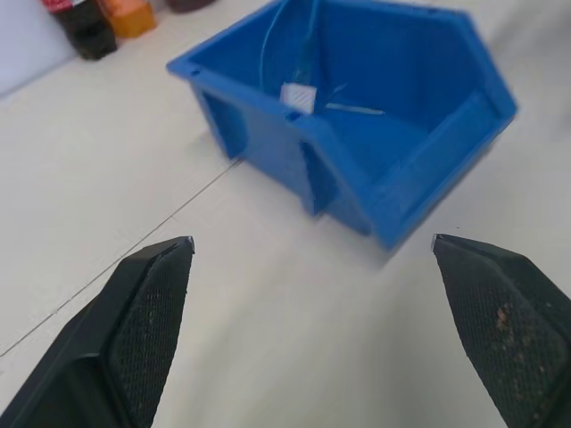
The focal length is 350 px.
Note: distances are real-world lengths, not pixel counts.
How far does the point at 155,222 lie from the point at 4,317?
0.119 meters

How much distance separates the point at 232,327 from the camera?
19.4 centimetres

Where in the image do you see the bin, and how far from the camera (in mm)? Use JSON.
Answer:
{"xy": [419, 170], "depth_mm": 181}

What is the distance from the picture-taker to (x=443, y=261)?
0.317 feet

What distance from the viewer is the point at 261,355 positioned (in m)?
0.180

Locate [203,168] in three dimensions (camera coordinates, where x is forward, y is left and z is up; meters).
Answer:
(0.290, 0.067, 0.039)

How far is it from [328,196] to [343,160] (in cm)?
5.3

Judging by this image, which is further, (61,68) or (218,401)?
(61,68)

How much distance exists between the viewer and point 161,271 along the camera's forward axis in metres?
0.078

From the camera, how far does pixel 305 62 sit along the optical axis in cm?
28.3

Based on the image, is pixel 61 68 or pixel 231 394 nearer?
pixel 231 394

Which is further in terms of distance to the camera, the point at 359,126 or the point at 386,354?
the point at 359,126

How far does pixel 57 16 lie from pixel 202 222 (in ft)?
1.339

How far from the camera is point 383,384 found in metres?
0.153

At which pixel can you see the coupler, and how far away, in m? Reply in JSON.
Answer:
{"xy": [296, 94], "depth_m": 0.255}

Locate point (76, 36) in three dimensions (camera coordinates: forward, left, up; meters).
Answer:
(0.465, 0.281, 0.241)

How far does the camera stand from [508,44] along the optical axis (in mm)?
302

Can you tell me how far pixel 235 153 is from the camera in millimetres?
273

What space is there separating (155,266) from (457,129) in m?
0.177
